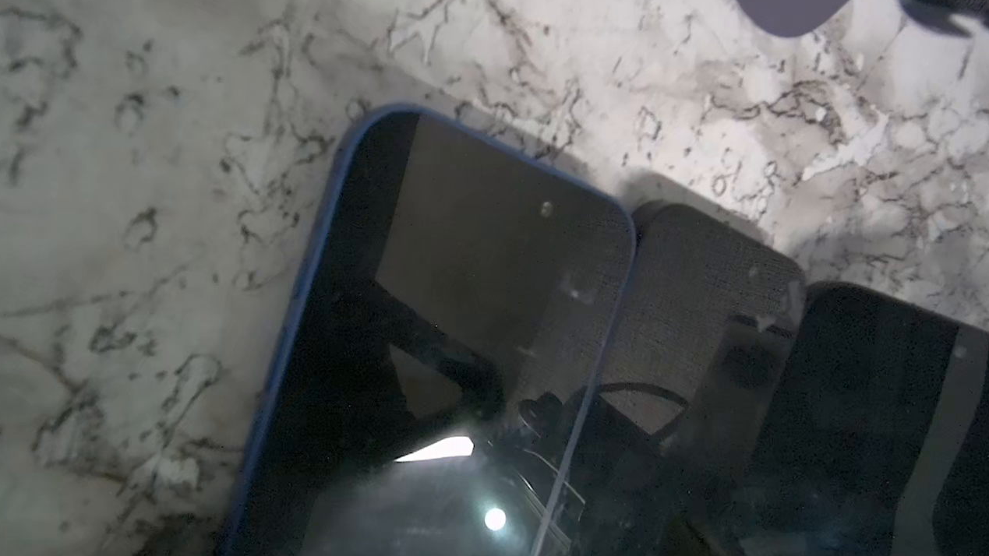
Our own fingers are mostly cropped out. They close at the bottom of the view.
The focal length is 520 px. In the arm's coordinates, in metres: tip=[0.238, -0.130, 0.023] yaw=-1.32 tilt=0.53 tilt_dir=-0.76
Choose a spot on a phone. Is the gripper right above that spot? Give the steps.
Phone: pixel (460, 283)
Going straight down, the gripper lands at: (398, 508)
Error right in the image ≈ 0.013 m
Error up in the image ≈ 0.042 m
Image right, in the arm's axes = (cos(yaw), sin(yaw)) = (cos(-1.32), sin(-1.32)) = (0.248, -0.969)
Image up, in the arm's axes = (-sin(yaw), cos(yaw)) = (0.969, 0.248)
Move = error right × image right + error up × image up = 0.013 × (0.248, -0.969) + 0.042 × (0.969, 0.248) = (0.044, -0.002) m
New position = tip + move = (0.238, -0.130) + (0.044, -0.002) = (0.282, -0.132) m
Length of the move = √(0.044² + (-0.002)²) = 0.044 m
Lined up (within 0.02 m)? 0.044 ≥ 0.02, so no
